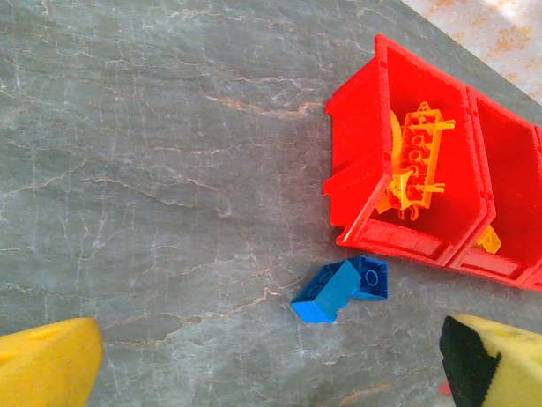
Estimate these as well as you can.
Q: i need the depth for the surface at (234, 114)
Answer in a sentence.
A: From the viewpoint of this photo, the surface at (234, 114) is 30.0 centimeters away.
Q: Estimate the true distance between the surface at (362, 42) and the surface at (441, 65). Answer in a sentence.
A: The 3D distance between the surface at (362, 42) and the surface at (441, 65) comes to 15.8 centimeters.
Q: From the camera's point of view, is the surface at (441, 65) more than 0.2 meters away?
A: Yes
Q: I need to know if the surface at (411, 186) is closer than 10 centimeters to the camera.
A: No
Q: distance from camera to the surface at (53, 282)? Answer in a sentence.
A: The camera sees the surface at (53, 282) at a depth of 20.0 centimeters.
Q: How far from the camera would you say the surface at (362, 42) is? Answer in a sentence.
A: The surface at (362, 42) has a depth from the camera of 42.7 centimeters.
